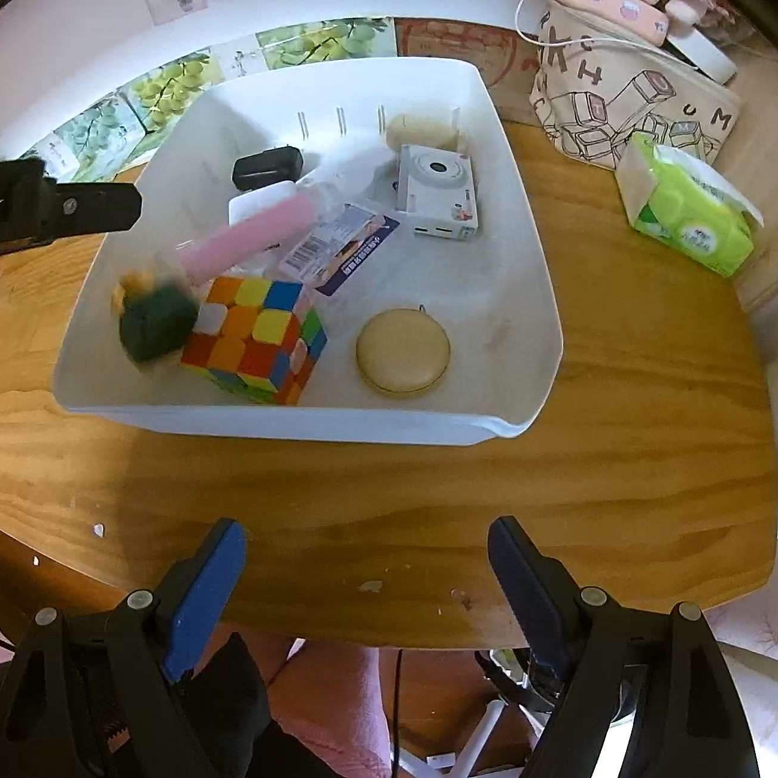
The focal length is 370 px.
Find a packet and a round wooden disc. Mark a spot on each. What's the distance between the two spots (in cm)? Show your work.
Packet: at (345, 248), depth ≈ 20.3 cm
Round wooden disc: at (401, 350), depth ≈ 20.3 cm
Offset across the image ≈ 7.1 cm
Depth offset = 20.3 - 20.3 = 0.0 cm
Total distance = √(offset across the image² + depth offset²) = √(7.1² + 0.0²) = 7.1 cm
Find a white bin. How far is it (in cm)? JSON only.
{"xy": [532, 239], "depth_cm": 13.9}
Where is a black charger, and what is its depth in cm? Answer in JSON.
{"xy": [267, 167], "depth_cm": 24.7}
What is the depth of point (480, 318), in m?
0.22
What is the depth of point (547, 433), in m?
0.20
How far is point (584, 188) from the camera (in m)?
0.25
